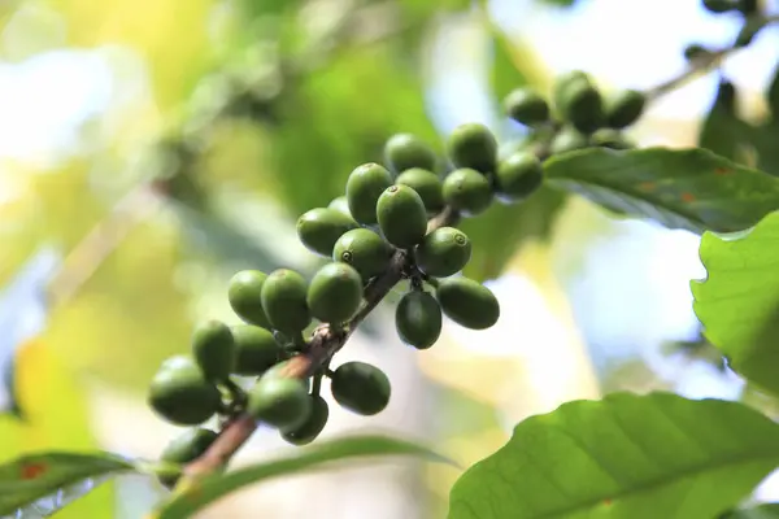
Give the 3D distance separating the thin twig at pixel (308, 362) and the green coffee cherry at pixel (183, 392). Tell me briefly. My estimate is 26 millimeters.
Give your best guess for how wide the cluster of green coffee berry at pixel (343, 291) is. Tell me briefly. Something like 42 millimeters.
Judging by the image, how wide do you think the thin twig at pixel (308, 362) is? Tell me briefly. I'd put it at 5 millimeters.
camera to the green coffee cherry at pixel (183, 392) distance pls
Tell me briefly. 261 millimeters, roughly.
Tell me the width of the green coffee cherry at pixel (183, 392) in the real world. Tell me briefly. 12 millimeters or so.
